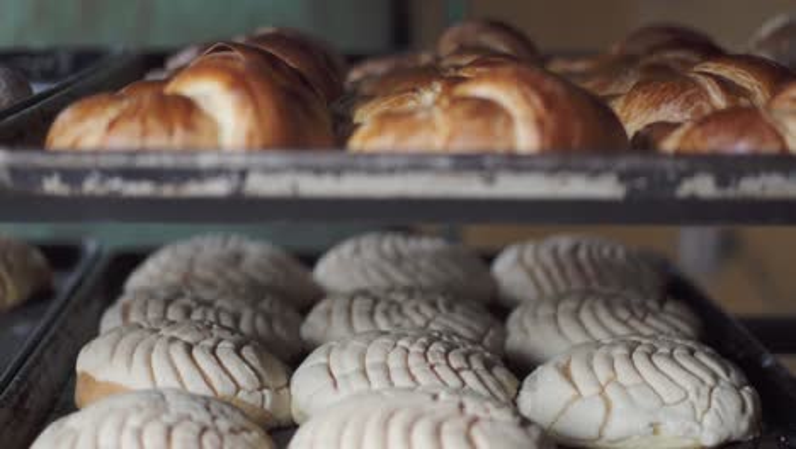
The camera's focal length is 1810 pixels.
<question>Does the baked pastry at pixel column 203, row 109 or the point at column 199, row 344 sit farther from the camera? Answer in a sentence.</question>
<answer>Of the baked pastry at pixel column 203, row 109 and the point at column 199, row 344, the one with the larger depth is the point at column 199, row 344.</answer>
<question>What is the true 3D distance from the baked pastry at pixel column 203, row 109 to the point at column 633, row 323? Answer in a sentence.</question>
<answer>The straight-line distance between the baked pastry at pixel column 203, row 109 and the point at column 633, row 323 is 13.5 inches.</answer>
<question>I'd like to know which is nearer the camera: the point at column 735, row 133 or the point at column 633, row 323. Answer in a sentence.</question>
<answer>Between the point at column 633, row 323 and the point at column 735, row 133, the nearer to the camera turns out to be the point at column 735, row 133.</answer>
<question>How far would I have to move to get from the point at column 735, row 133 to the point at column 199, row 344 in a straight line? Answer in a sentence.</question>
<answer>The segment joining the point at column 735, row 133 and the point at column 199, row 344 has a length of 12.9 inches.</answer>
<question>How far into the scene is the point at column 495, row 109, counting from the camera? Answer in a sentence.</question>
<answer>The distance from the camera to the point at column 495, row 109 comes out to 33.6 inches.</answer>
